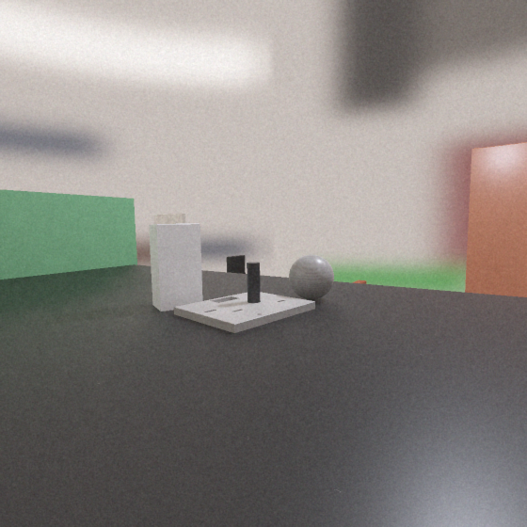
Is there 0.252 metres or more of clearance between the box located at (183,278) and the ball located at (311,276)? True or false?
false
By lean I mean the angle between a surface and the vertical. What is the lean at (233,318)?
roughly 89°
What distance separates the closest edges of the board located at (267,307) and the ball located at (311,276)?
roughly 0.018 metres
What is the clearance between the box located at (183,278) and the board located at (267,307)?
roughly 0.009 metres
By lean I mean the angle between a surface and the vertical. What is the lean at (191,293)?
roughly 0°
